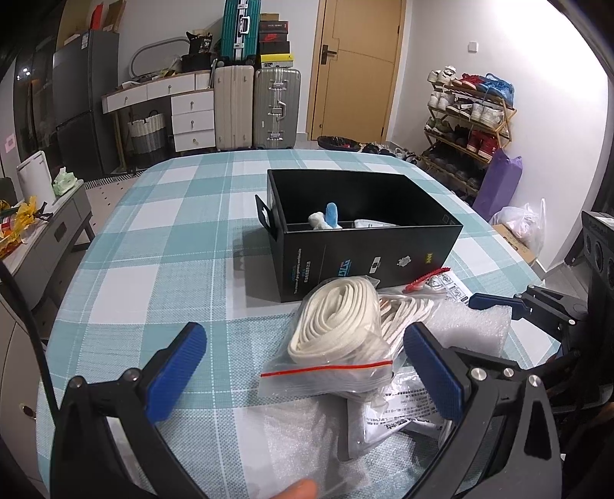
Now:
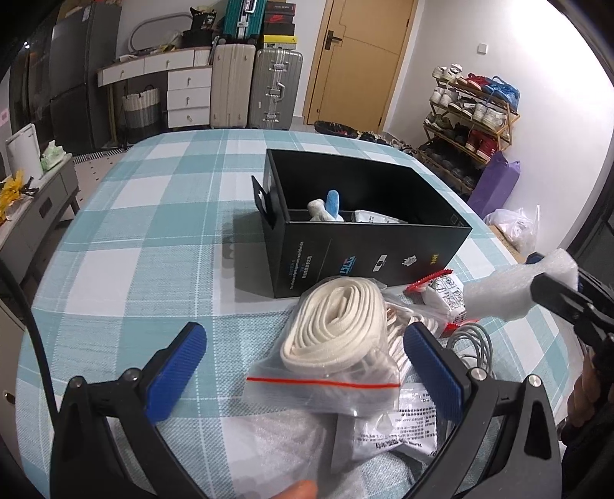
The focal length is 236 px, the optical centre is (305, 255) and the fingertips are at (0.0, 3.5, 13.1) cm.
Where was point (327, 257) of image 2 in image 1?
[324, 262]
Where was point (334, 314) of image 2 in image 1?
[332, 310]
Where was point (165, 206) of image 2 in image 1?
[179, 227]
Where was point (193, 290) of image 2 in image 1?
[208, 299]
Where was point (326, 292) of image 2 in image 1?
[325, 292]
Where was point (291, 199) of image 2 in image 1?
[293, 214]
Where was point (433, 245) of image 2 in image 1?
[427, 244]
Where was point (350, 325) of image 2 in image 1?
[345, 317]
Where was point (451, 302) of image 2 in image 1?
[447, 297]
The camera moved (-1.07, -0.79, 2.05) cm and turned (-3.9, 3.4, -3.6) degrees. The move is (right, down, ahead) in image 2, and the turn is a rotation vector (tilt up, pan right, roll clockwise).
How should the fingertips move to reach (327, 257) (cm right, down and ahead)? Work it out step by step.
Same point in image 1: (324, 262)
Lens distortion: small
Without the rotation = (324, 262) rotated by (3.9, -3.4, 3.6) degrees = (310, 247)
Shift in x = 310 - 327 = -17 px
Pixels from centre = 310 - 305 = 5 px
Depth = (focal length * move right - pixels from centre * move ahead) / shift = (236 * (-1.07) - 5 * 2.05) / (-17) = (-252.52 - 10.25) / (-17) = -262.77 / (-17) = 15.5 cm
Right of the camera = (x - centre x) * depth / focal length = (327 - 305) * 15.5 / 236 = 1.4 cm
Down from the camera = (y - centre y) * depth / focal length = (257 - 255) * 15.5 / 236 = 0.1 cm
From the fingertips = (right, down, depth) - fingertips = (1.4, 0.1, 15.5) - (0.0, 3.5, 13.1) = (1.4, -3.4, 2.4) cm
Between the fingers? no
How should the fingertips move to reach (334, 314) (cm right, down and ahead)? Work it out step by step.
Same point in image 1: (332, 310)
Lens distortion: small
Without the rotation = (332, 310) rotated by (3.9, -3.4, 3.6) degrees = (315, 294)
Shift in y = 294 - 314 = -20 px
Pixels from centre = 294 - 255 = 39 px
Depth = (focal length * move down - pixels from centre * move ahead) / shift = (236 * (-0.79) - 39 * 2.05) / (-20) = (-186.44 - 79.95) / (-20) = -266.39 / (-20) = 13.3 cm
Right of the camera = (x - centre x) * depth / focal length = (334 - 305) * 13.3 / 236 = 1.6 cm
Down from the camera = (y - centre y) * depth / focal length = (314 - 255) * 13.3 / 236 = 3.3 cm
From the fingertips = (right, down, depth) - fingertips = (1.6, 3.3, 13.3) - (0.0, 3.5, 13.1) = (1.6, -0.2, 0.2) cm
Between the fingers? yes
